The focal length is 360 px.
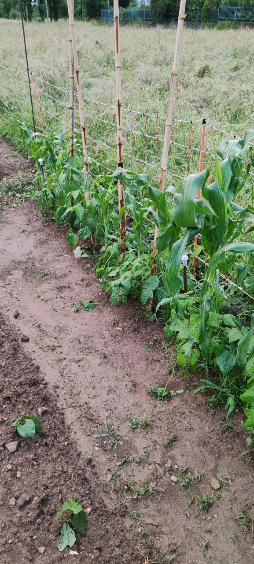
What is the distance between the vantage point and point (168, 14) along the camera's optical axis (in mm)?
23016

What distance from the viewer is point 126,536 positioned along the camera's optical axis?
1408 mm

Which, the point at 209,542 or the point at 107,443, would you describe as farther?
the point at 107,443

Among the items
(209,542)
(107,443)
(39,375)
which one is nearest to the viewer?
(209,542)

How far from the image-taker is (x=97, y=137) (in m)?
4.61

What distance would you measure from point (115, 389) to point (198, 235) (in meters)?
1.27

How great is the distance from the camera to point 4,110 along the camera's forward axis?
6551mm

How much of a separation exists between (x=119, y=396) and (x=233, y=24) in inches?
941

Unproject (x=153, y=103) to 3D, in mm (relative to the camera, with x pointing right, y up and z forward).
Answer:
(375, 2532, 5160)

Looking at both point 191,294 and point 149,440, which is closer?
point 149,440

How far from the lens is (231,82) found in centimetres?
591

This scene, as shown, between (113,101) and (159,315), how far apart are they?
4662 mm

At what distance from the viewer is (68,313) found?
8.14ft

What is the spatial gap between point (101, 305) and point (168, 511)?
136 centimetres

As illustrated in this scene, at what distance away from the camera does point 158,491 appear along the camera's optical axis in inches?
60.7

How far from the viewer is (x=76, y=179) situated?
3.00 m

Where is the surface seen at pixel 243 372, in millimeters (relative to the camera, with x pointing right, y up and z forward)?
(562, -436, 1754)

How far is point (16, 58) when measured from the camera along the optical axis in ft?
31.8

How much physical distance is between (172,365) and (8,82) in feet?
25.6

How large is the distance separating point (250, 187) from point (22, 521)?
2357mm

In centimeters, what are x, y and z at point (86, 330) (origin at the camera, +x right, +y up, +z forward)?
(-26, -31, 234)

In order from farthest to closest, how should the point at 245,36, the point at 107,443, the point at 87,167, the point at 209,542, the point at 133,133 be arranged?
the point at 245,36
the point at 133,133
the point at 87,167
the point at 107,443
the point at 209,542

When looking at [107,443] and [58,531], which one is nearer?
[58,531]
